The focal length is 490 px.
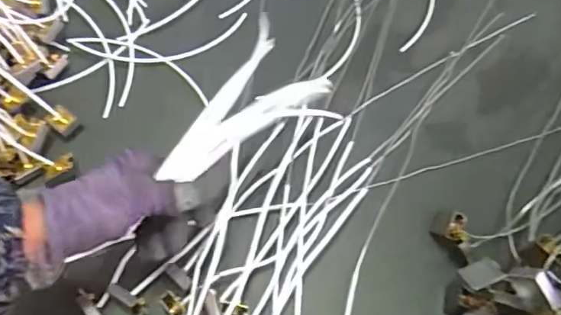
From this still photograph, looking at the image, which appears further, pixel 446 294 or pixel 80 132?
pixel 80 132

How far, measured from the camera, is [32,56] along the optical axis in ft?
1.88

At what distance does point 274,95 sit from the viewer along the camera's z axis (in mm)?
424

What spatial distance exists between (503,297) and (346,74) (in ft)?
0.99

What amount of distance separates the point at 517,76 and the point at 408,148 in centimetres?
18.3

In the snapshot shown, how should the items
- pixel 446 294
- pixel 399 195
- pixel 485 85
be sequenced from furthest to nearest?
1. pixel 485 85
2. pixel 399 195
3. pixel 446 294

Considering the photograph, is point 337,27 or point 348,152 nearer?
point 348,152

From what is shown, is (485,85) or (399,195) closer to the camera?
(399,195)

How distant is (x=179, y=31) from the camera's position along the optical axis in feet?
2.04

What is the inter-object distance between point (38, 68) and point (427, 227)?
47.1cm

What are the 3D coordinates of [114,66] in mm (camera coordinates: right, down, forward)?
(-207, -113, 602)

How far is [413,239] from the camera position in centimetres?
51.4

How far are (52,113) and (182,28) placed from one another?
0.19 m

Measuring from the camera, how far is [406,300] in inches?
19.52

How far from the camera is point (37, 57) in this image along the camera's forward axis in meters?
0.57

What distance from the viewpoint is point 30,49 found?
570mm

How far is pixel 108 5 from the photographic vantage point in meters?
0.65

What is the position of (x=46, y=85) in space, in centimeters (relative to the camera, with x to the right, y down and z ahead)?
(-28.1, -8.6, 57.6)

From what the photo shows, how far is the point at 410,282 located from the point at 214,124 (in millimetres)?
260

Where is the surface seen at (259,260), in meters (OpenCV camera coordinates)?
(-0.021, 0.100, 0.479)

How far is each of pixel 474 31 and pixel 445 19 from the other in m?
0.04

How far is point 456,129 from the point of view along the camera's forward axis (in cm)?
57.6

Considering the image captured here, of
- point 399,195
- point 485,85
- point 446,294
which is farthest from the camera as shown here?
point 485,85
